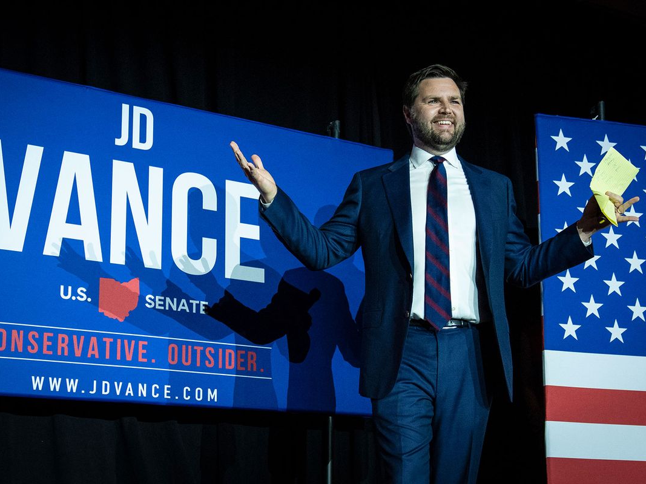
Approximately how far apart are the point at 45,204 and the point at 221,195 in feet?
2.11

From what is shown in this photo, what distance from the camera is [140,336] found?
2859 millimetres

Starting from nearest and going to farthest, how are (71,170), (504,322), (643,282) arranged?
1. (504,322)
2. (71,170)
3. (643,282)

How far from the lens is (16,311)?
105 inches

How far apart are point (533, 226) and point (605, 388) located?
1119mm

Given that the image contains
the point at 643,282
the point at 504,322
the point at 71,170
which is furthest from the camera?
the point at 643,282

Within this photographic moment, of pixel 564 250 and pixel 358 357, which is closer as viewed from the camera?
pixel 564 250

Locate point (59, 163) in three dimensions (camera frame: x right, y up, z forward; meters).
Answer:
(-0.85, 0.26, 2.85)

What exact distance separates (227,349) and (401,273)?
857 millimetres

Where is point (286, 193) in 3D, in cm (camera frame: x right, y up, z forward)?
(-14, 18, 333)

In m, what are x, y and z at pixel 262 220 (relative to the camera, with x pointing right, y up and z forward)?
(-0.22, 0.08, 3.25)

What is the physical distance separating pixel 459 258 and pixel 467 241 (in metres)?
0.06

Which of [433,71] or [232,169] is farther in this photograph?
[232,169]

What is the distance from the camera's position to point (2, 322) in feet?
8.62

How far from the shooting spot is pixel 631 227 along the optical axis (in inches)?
138

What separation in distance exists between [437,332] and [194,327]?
3.18 ft

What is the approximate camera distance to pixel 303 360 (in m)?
3.17

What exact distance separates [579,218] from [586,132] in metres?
0.37

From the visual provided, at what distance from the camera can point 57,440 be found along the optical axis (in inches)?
114

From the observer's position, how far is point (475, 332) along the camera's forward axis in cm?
241

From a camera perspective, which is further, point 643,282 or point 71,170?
point 643,282

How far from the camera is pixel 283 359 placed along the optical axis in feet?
10.3

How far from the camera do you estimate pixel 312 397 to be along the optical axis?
3150mm
